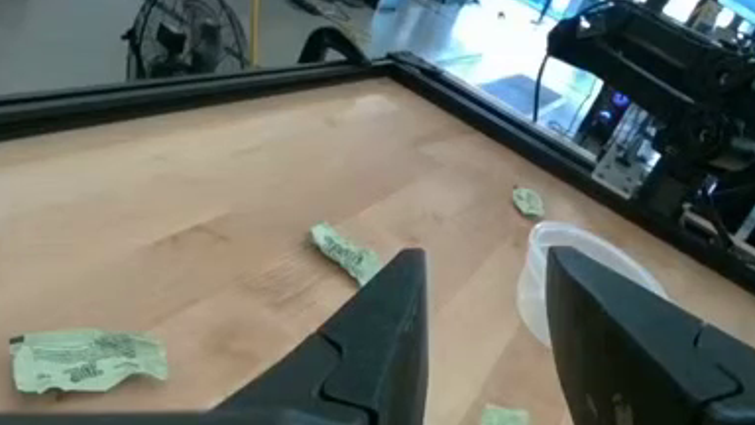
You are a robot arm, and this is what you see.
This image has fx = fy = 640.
Robot, how far forward along the tool axis is the green packet located at (75, 359) from your fingertips?

Looks like 11.9cm.

Where does the green packet located at (75, 359) sit, left or right, with respect to the gripper?

Left.

Tell me whether the green packet located at (75, 359) is above or below the gripper axis in the wrist view, and how far.

11.1cm down.

